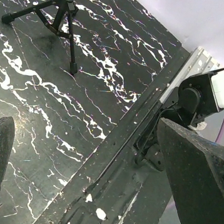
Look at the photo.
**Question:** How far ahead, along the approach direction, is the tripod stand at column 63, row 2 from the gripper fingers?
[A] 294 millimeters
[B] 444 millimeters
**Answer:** [A] 294 millimeters

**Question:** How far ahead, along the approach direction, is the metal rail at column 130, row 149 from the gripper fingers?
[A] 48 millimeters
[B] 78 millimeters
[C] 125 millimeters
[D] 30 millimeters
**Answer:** [C] 125 millimeters

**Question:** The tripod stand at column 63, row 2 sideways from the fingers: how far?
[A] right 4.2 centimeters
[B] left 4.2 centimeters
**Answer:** [B] left 4.2 centimeters

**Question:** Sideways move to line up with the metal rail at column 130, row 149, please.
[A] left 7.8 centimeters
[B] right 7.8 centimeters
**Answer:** [B] right 7.8 centimeters

